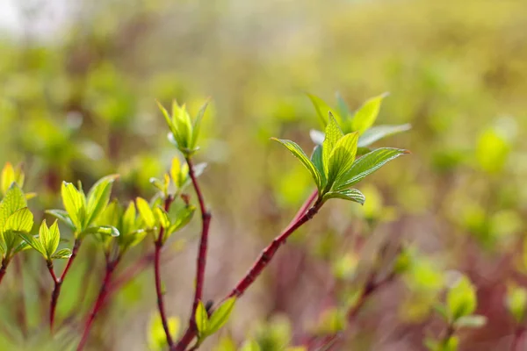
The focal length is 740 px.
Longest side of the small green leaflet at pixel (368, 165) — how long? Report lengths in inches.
1.1
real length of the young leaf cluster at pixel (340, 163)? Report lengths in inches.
1.9
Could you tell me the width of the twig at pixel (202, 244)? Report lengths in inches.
0.1
